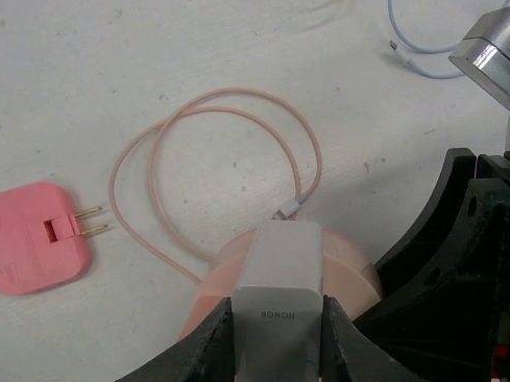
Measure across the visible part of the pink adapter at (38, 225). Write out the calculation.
Real span ≈ 6.5 cm
Edge pixels: (26, 185), (56, 284)
Span in pixels = √((56 - 26)² + (284 - 185)²) = 103 px
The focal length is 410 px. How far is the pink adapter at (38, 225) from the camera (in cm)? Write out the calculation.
Depth = focal length × real span / span in pixels = 410 × 6.5 / 103 = 25.9 cm
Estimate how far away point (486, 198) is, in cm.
14.2
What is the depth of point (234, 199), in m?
0.293
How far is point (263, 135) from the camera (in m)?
0.302
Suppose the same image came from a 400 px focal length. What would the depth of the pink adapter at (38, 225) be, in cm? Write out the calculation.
Depth = focal length × real span / span in pixels = 400 × 6.5 / 103 = 25.2 cm
